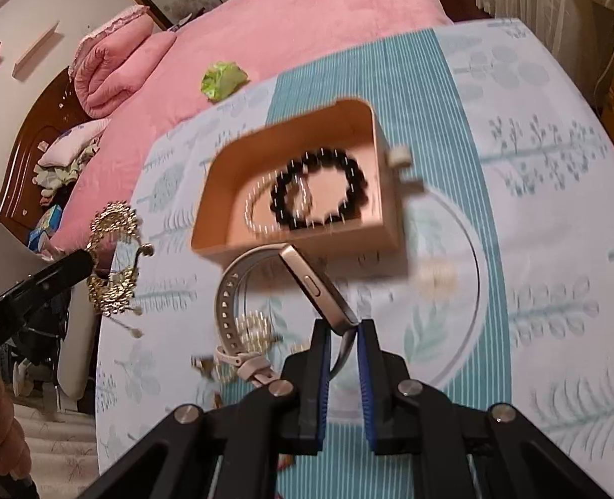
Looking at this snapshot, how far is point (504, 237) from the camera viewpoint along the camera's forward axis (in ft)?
0.60

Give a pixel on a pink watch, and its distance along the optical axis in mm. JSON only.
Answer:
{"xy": [313, 289], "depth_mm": 116}

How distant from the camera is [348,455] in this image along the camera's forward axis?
0.585 ft

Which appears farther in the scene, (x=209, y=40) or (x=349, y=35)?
(x=209, y=40)

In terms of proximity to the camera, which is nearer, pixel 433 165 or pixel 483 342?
pixel 483 342

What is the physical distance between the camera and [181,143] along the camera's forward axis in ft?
1.51

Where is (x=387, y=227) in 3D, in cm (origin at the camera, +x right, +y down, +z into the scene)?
(5.1, -1.4, 19.1)

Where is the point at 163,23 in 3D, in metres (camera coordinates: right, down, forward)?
(-1.470, -2.145, 2.120)

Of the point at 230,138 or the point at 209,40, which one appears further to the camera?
the point at 209,40

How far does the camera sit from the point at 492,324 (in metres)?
0.17

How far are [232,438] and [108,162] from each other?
1338mm

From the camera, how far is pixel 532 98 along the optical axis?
0.21m

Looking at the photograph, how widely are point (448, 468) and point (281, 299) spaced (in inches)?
8.41

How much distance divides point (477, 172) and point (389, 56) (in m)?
0.21

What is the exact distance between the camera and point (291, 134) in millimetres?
285

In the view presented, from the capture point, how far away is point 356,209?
244mm

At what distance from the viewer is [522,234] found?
0.18 m

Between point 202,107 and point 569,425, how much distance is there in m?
0.95
